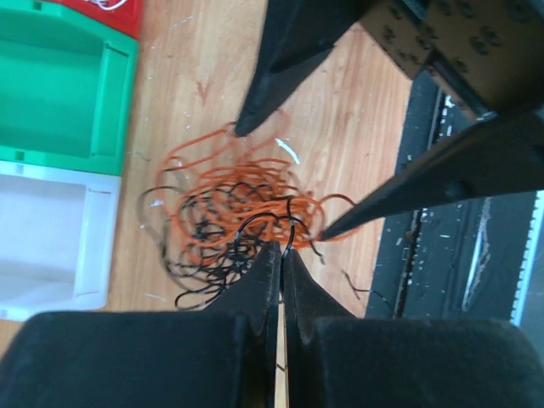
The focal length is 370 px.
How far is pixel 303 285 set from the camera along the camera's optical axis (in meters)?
0.099

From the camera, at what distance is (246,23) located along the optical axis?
0.359m

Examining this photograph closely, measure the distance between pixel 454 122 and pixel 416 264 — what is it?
0.499ft

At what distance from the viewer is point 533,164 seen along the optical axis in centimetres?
8.7

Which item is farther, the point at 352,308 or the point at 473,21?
the point at 352,308

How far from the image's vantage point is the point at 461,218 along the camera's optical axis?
1.229 feet

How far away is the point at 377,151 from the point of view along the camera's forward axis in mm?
369

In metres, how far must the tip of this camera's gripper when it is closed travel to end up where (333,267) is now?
0.235

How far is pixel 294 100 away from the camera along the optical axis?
0.364 meters

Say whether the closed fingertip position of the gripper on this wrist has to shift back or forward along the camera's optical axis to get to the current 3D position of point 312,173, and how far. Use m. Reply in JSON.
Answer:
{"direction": "forward", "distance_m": 0.219}

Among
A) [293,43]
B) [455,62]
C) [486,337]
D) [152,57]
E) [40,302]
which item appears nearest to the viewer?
[486,337]

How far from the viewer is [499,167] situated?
96 millimetres

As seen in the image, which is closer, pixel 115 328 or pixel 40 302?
pixel 115 328

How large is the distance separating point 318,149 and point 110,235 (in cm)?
21.2

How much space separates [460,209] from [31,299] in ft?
1.330

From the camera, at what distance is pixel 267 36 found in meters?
0.135

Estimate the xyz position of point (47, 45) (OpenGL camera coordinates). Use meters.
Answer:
(-0.205, 0.145, -0.340)

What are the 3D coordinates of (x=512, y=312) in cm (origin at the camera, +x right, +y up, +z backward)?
(25.6, -11.5, -37.8)

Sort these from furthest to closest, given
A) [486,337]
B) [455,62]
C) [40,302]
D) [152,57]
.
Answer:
[152,57] → [40,302] → [455,62] → [486,337]

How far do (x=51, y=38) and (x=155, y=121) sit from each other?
0.350 ft

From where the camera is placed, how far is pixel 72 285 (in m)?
0.352

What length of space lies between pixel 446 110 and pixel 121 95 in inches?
12.40

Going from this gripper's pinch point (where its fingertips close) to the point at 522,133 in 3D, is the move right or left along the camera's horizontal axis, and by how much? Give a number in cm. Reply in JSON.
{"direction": "right", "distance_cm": 5.4}

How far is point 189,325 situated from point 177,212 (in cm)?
33.3

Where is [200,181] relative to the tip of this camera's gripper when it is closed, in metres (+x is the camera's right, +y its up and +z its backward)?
(-0.074, 0.042, -0.213)

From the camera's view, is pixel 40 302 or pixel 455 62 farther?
pixel 40 302

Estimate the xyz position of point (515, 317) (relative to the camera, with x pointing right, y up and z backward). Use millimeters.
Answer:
(260, -121, -379)
